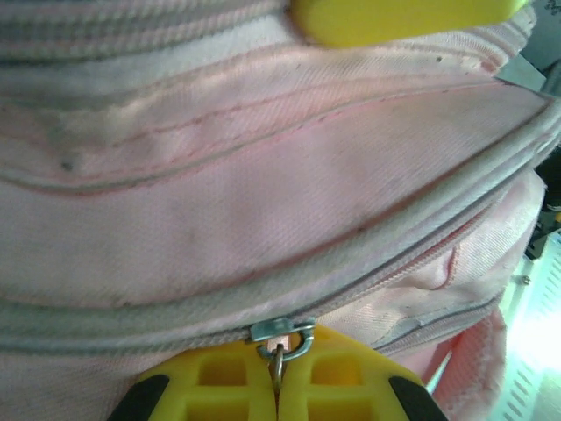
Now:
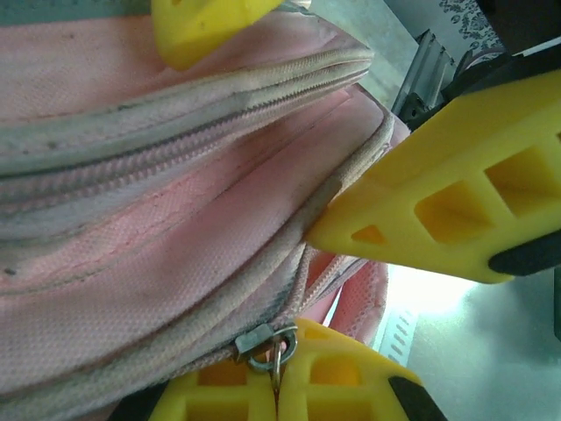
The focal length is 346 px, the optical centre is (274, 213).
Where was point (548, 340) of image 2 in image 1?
out of view
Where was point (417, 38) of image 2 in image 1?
[544, 70]
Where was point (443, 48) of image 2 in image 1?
out of view
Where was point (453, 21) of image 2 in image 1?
out of view
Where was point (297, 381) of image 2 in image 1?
on the gripper
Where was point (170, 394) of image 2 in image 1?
on the gripper
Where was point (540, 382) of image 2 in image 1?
out of view
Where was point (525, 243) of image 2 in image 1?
out of view
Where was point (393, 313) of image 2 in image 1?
[509, 367]
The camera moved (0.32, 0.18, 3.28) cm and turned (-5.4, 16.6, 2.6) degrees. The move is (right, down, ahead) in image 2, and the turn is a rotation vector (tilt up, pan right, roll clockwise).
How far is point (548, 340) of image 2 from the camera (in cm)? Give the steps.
Same point in image 1: out of view, so can't triangulate
Depth by eye ≈ 51.9 cm
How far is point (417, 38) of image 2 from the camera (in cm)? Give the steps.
Same point in image 1: (544, 70)
Lens distortion: small
Corrected for the turn = (544, 70) rotated by (5.4, -16.6, -2.6) degrees = (410, 47)
Parallax in y = 47 − 38 = 9 px, too small to triangulate
Depth by eye ≈ 60.1 cm
